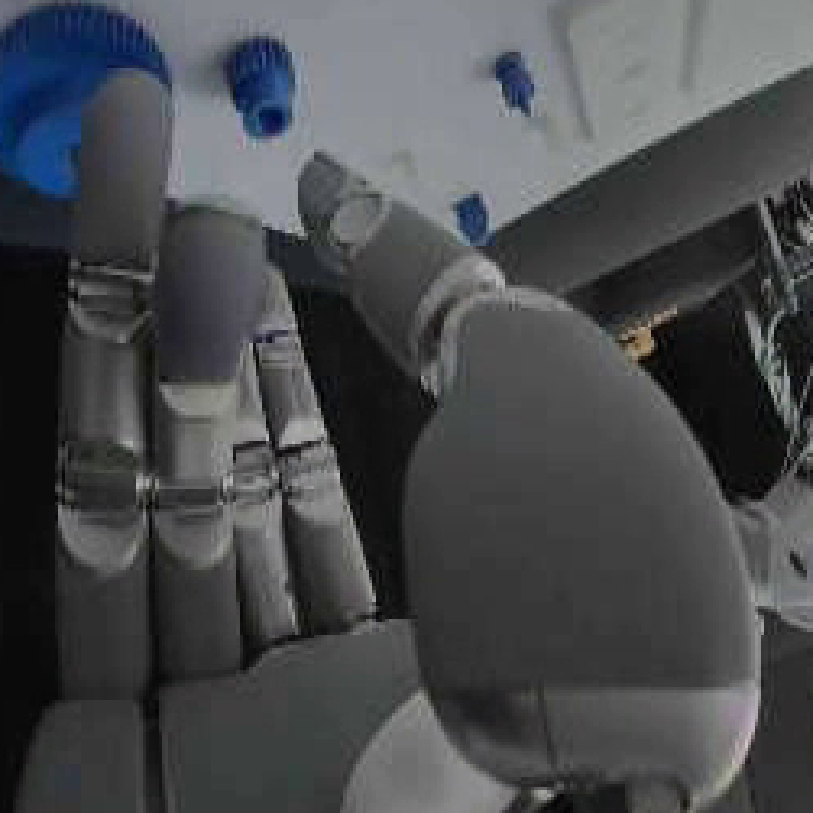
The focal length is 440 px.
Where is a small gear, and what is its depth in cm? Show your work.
Location: (260, 85)
Edge pixels: (248, 39), (280, 134)
Size in pixels = √((280 - 248)² + (134 - 39)²) = 100 px
Actual size ≈ 2.7 cm
Distance = focal length · actual size / size in pixels = 440 · 2.7 / 100 = 11.9 cm
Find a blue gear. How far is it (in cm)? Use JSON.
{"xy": [63, 85], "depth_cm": 8.6}
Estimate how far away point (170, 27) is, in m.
0.101
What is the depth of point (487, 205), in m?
0.278
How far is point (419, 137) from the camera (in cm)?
19.1
